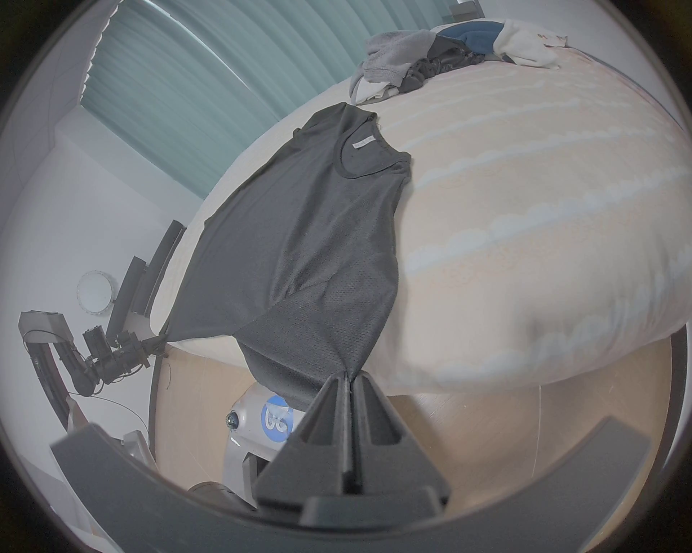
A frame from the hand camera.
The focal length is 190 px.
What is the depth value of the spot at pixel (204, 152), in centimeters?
150 cm
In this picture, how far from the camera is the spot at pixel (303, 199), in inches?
9 in
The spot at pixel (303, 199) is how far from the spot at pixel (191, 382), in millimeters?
1615 mm
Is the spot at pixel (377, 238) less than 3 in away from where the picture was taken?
No
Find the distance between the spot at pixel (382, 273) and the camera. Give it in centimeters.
12 cm
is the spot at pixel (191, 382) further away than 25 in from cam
Yes
